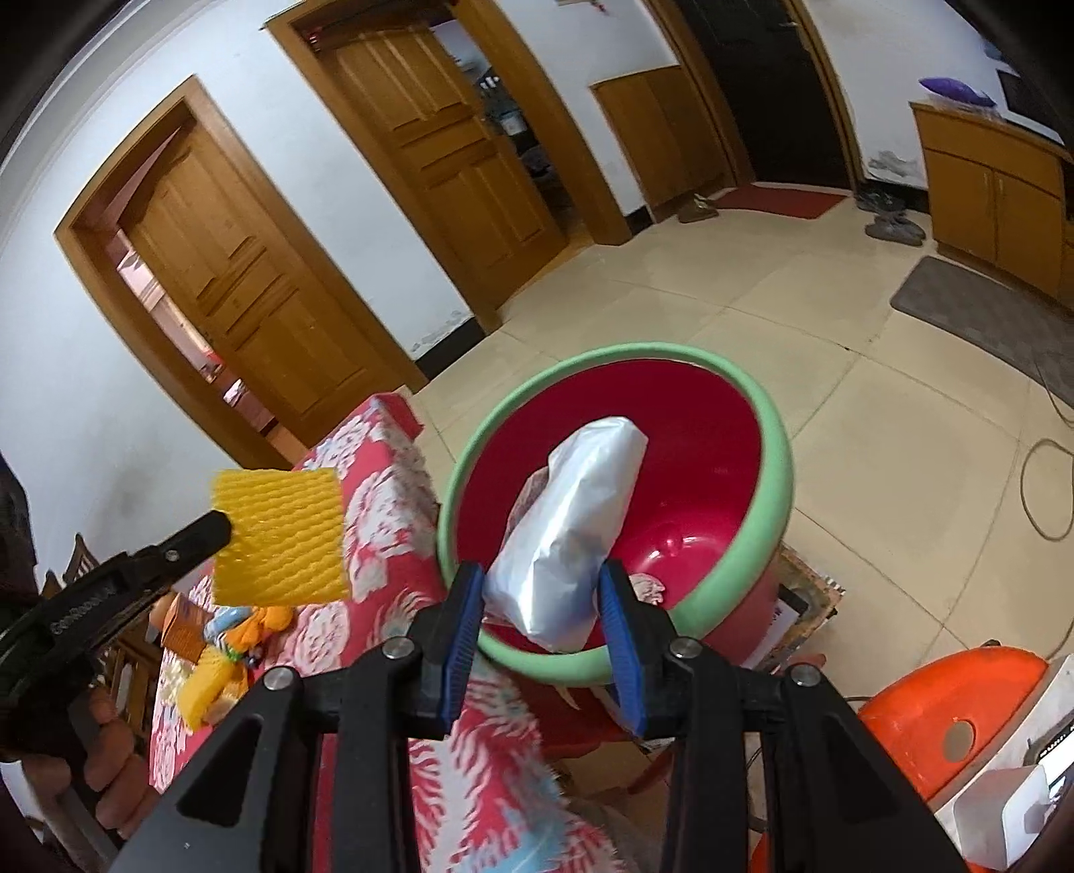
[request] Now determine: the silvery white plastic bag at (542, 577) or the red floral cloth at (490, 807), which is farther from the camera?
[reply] The red floral cloth.
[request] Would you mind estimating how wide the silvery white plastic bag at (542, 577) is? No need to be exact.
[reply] ~3 cm.
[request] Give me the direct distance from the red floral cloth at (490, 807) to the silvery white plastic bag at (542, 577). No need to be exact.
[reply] ~11 cm.
